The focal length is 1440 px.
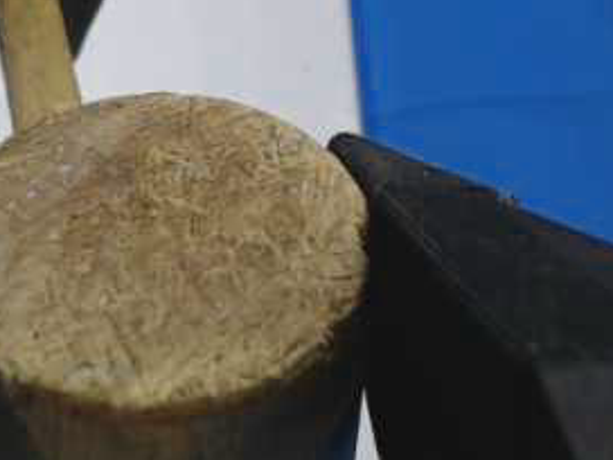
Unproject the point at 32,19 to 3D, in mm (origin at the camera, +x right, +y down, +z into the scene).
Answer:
(-41, -32, 212)

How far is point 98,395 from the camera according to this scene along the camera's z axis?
0.116 metres

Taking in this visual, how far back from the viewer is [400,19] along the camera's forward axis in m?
0.495

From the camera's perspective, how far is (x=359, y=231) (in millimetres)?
133

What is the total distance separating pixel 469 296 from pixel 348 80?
371 millimetres

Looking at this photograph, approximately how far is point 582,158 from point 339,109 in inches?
3.04

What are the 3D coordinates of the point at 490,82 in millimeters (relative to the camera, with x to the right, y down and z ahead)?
(60, -48, 475)

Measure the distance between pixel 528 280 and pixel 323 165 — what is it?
0.106 feet

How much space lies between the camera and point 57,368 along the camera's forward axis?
118 millimetres

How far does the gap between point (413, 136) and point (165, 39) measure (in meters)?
0.095

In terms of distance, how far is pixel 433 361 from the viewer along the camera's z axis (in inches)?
4.78

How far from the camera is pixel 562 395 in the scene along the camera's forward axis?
0.094 meters

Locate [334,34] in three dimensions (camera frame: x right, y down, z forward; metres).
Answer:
(0.010, -0.066, 0.491)

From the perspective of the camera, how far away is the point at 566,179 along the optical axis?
0.449 metres

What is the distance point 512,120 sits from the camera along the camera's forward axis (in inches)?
18.28

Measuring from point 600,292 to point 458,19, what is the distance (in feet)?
1.289

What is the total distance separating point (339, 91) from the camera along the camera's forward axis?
0.474 metres

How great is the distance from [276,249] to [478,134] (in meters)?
0.338
